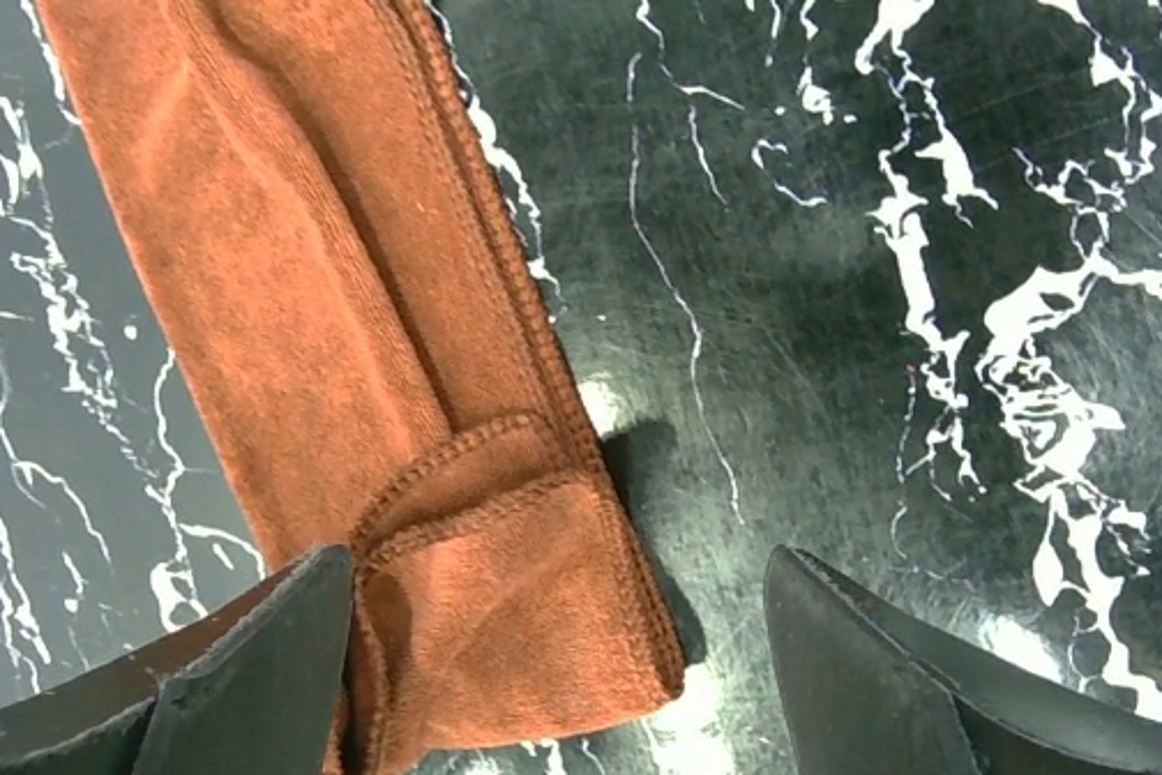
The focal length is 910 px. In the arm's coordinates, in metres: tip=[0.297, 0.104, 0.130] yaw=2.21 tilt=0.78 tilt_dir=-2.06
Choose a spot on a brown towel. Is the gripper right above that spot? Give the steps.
Brown towel: pixel (307, 201)
Going straight down, the gripper lands at: (723, 448)
Error right in the image ≈ -0.118 m
Error up in the image ≈ 0.071 m
Image right, in the arm's axes = (cos(yaw), sin(yaw)) = (cos(2.21), sin(2.21)) = (-0.597, 0.803)
Image up, in the arm's axes = (-sin(yaw), cos(yaw)) = (-0.803, -0.597)
Move = error right × image right + error up × image up = -0.118 × (-0.597, 0.803) + 0.071 × (-0.803, -0.597) = (0.013, -0.137) m
New position = tip + move = (0.297, 0.104) + (0.013, -0.137) = (0.310, -0.033) m
Length of the move = √(0.013² + (-0.137)²) = 0.138 m
Lined up (within 0.02 m)? 0.138 ≥ 0.02, so no
